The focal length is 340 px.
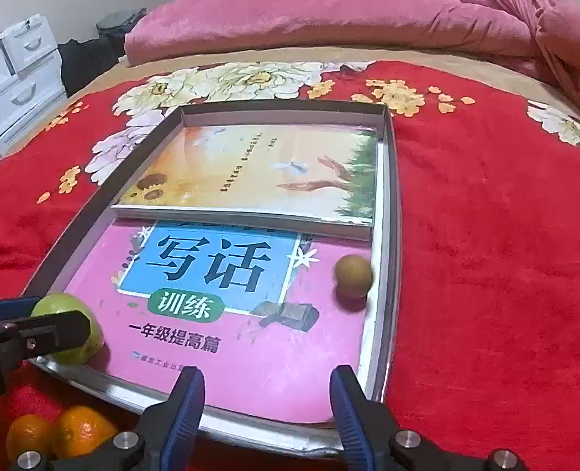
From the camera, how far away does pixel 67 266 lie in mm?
216

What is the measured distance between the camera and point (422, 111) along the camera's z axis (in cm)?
32.7

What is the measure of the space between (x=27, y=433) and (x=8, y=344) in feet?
0.268

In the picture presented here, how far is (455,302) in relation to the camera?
176 millimetres

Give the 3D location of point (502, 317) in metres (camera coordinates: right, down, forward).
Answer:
(0.125, 0.043, 0.165)

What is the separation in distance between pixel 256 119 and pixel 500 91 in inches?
13.36

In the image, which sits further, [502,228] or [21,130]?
[21,130]

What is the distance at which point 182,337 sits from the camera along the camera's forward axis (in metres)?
0.178

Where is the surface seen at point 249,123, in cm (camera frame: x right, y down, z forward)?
(-4.1, -11.8, 34.0)

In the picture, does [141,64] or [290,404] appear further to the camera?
[141,64]

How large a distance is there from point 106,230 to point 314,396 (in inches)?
8.43

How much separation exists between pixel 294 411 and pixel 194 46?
29.34 inches

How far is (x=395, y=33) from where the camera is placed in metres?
0.553

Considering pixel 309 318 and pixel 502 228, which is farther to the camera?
pixel 502 228

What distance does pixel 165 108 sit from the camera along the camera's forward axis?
405mm

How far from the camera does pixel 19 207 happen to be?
30.2cm

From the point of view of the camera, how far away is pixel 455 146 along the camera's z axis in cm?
28.0
